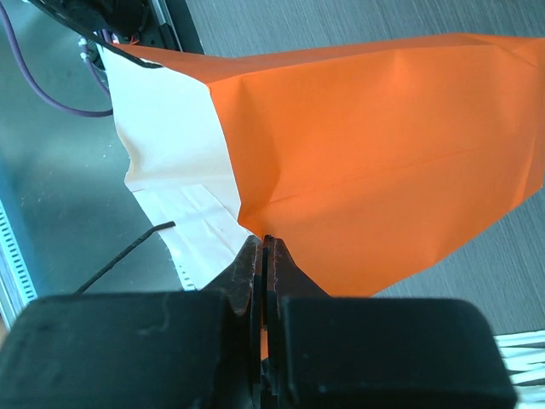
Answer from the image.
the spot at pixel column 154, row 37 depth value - 47.4 cm
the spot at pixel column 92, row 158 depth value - 55.6 cm
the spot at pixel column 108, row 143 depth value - 53.9 cm
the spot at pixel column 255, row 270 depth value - 10.1 cm
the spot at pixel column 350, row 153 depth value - 17.5 cm
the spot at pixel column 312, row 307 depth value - 3.4 cm
